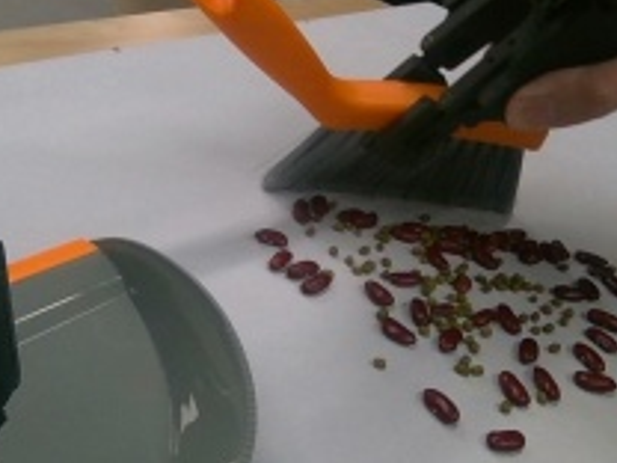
Is the spot at 482,247 at a shallower depth than the spot at 579,60?
(A) Yes
(B) No
(B)
Measured from the camera, is the spot at 129,283 farther than the spot at 413,170?
(A) Yes
(B) No
(B)
Can you tell how far the spot at 407,372 is from the camera?
(A) 17.4 centimetres
(B) 26.0 centimetres
(B)
